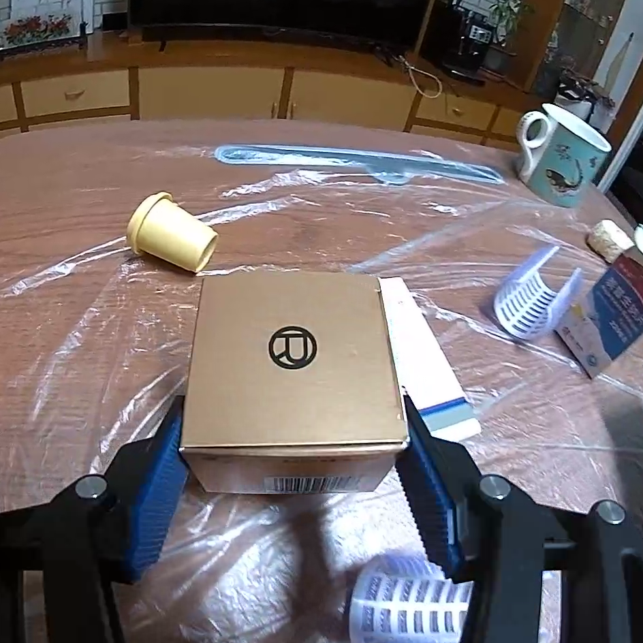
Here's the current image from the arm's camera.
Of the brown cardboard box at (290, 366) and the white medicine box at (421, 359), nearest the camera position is the brown cardboard box.
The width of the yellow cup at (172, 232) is one inch.
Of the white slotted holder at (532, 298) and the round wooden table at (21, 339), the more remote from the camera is the white slotted holder.
